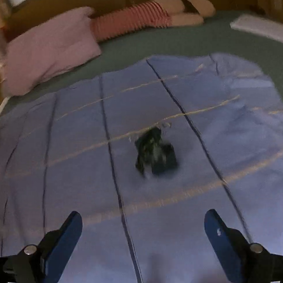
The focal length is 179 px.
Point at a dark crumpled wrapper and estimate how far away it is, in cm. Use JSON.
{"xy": [155, 154], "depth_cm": 26.3}
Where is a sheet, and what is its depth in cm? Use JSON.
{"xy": [249, 156], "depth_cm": 26.7}
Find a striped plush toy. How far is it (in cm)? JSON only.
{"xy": [147, 20], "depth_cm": 70.2}
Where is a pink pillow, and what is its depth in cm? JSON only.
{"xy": [51, 55], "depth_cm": 61.3}
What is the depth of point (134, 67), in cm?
51.0
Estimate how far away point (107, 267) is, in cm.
22.8
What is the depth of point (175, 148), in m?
0.310
